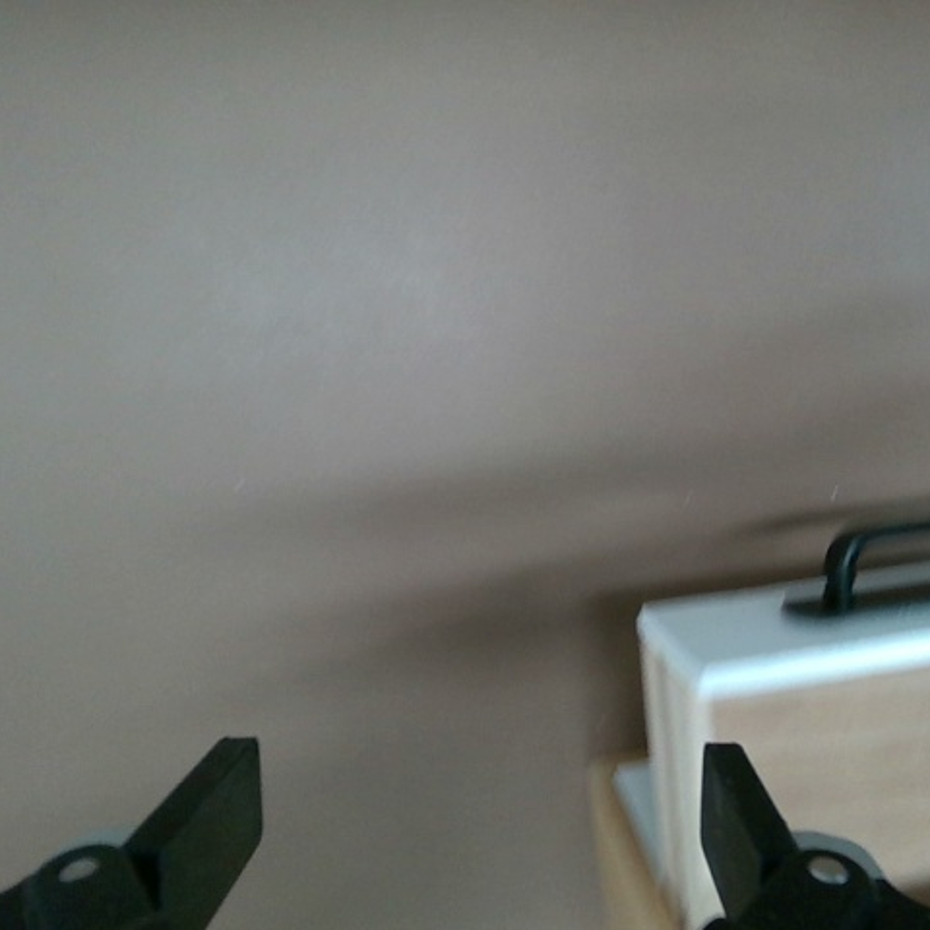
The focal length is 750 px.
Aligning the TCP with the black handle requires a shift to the right.
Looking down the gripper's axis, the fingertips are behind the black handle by 16.1 cm.
